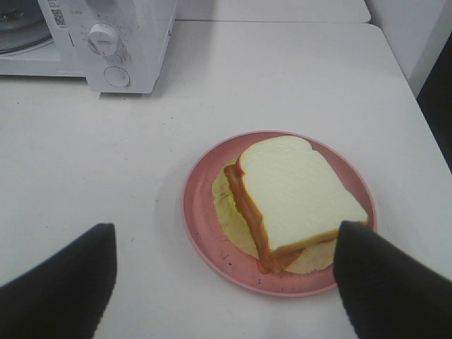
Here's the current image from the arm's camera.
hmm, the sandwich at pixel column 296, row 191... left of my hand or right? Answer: Right
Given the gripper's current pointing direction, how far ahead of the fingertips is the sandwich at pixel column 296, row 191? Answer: Roughly 22.7 centimeters
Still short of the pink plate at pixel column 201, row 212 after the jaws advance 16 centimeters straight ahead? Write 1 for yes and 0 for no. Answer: 1
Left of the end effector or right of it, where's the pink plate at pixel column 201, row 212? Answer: Left
